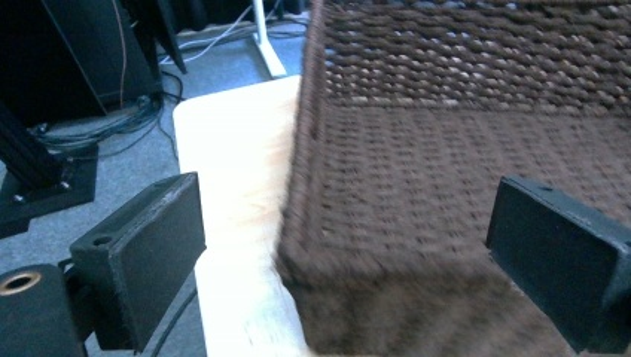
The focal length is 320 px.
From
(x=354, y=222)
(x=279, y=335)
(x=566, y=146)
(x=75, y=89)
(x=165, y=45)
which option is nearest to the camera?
(x=279, y=335)

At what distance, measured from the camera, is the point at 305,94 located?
17.5cm

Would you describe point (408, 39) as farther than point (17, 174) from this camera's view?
No

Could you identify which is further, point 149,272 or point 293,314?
point 293,314

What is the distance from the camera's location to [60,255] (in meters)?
0.929

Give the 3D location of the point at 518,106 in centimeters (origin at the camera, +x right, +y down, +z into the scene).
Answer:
(21.8, -7.6, 34.0)

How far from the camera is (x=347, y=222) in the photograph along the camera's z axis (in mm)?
249

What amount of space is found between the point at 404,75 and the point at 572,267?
0.974 ft

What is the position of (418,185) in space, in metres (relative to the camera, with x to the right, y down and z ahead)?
(0.090, 0.006, 0.275)

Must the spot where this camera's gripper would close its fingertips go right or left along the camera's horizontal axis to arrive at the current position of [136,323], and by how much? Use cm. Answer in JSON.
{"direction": "left", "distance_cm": 4.7}

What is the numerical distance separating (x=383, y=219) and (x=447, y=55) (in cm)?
18.6

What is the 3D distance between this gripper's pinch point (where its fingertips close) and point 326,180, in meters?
0.164

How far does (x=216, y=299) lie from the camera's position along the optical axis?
222mm

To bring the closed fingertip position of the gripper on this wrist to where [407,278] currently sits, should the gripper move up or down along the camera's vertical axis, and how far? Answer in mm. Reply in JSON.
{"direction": "down", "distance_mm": 30}

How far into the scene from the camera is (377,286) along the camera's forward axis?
4.65 inches

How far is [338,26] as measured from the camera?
309 mm

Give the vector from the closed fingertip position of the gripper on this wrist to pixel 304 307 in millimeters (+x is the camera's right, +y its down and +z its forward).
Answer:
(-15, 44, 15)

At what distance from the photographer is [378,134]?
322 mm

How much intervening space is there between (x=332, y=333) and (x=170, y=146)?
4.049ft

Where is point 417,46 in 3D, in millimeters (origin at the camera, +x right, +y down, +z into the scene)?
(102, -129, 316)

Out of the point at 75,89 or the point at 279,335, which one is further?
the point at 75,89

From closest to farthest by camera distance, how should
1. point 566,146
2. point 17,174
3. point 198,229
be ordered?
point 198,229 → point 566,146 → point 17,174

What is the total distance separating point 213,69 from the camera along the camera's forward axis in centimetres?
166.1

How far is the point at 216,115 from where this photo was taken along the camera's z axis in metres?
0.369

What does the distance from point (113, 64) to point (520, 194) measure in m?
1.465

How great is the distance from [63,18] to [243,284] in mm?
1294

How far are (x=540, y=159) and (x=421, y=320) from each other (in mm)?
236
